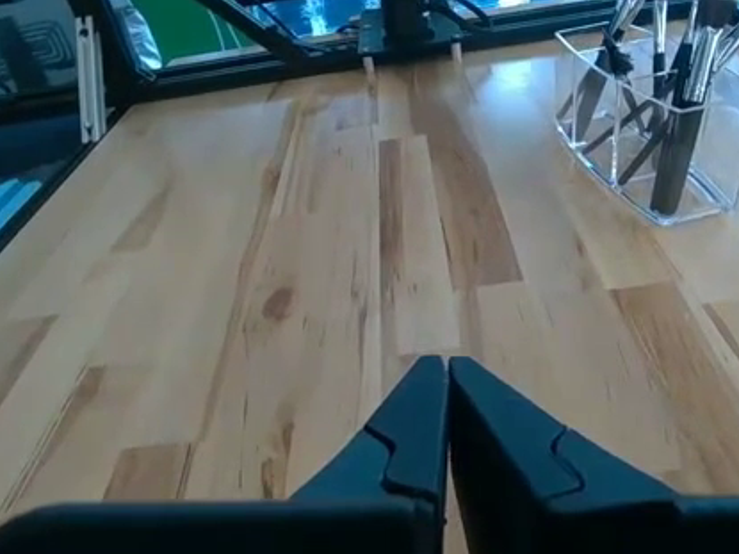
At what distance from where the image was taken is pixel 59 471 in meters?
0.287

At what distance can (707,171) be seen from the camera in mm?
398

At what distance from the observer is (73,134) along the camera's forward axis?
671 millimetres

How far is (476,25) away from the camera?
692 millimetres

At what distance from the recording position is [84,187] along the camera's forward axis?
550 millimetres

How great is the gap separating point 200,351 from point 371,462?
11.42 inches

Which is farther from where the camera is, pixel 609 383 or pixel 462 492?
pixel 609 383

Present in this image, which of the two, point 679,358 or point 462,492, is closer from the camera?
point 462,492

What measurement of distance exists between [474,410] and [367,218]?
349 mm

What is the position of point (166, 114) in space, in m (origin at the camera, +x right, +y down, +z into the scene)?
(-0.231, -0.185, 0.675)

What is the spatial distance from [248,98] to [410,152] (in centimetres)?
26.6

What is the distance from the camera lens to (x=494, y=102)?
21.92 inches

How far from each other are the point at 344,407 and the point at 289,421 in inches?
1.09

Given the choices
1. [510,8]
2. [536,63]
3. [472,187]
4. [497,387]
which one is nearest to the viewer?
[497,387]

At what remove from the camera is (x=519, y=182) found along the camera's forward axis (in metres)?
0.429

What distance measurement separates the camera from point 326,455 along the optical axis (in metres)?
0.266

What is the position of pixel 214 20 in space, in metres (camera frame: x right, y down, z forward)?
(-0.203, -0.338, 0.773)
